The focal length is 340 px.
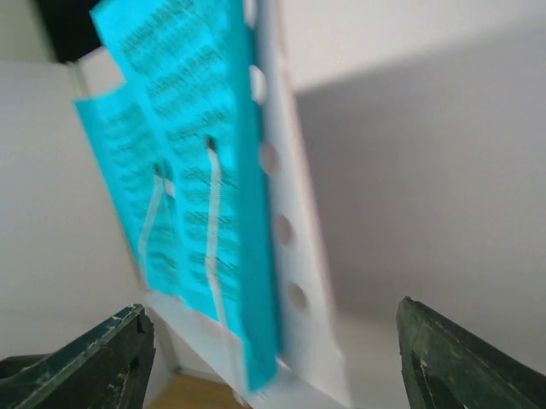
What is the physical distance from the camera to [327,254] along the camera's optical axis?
0.660 m

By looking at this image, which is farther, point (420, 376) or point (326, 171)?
point (326, 171)

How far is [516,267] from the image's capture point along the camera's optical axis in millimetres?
479

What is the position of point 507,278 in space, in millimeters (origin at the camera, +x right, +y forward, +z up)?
(347, 493, -108)

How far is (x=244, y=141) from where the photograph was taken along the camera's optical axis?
0.601 feet

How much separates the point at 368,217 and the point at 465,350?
53.0 cm

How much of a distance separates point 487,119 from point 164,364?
1053mm

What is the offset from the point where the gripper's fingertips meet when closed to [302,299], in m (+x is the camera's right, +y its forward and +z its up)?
(0.016, 0.099, -0.022)

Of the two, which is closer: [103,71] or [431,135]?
[431,135]

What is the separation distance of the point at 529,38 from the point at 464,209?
0.729 feet

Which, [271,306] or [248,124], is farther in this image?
[271,306]

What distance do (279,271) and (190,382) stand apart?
92.9cm

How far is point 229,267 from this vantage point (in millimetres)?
259

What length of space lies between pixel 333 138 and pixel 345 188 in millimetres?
90

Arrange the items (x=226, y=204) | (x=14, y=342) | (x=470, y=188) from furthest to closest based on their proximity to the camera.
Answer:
(x=14, y=342)
(x=470, y=188)
(x=226, y=204)

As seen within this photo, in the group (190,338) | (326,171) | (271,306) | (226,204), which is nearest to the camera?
(271,306)

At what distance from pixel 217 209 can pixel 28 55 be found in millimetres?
920

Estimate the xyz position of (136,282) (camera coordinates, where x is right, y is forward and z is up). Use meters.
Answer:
(-0.408, 0.980, -0.226)

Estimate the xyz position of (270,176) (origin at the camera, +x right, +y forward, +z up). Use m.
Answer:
(-0.003, 0.193, 0.017)

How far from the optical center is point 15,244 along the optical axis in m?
0.733

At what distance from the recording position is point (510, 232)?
458 mm

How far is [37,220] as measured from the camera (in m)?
0.776

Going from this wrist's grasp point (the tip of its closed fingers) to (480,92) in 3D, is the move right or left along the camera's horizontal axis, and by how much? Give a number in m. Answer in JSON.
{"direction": "right", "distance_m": 0.260}

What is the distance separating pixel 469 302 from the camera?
1.780 ft

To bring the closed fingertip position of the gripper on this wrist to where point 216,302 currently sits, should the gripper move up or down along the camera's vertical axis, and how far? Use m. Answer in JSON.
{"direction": "down", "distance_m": 0.051}

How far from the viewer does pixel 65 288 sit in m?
0.812

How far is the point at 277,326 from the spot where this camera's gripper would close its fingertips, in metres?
0.126
